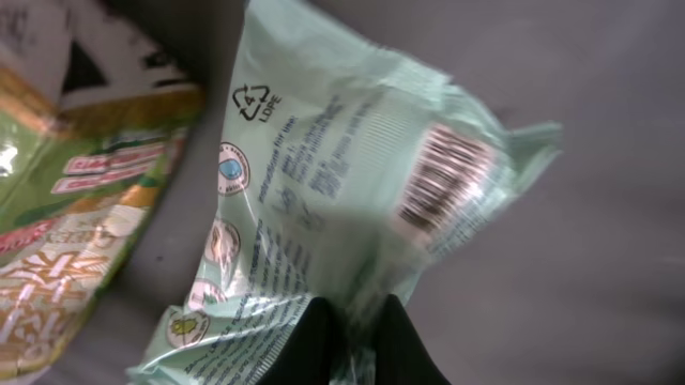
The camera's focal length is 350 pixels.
From the lens, the point at [625, 243] is about 11.3 cm away.
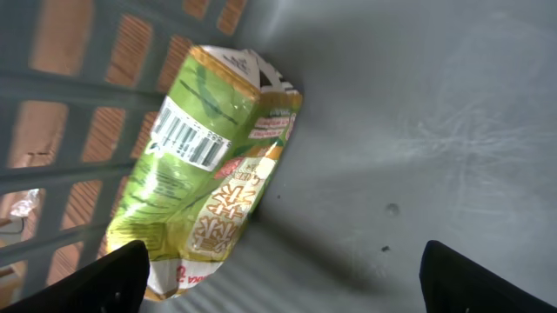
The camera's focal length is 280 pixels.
From the lens, the point at [523, 205] is about 12.7 cm away.
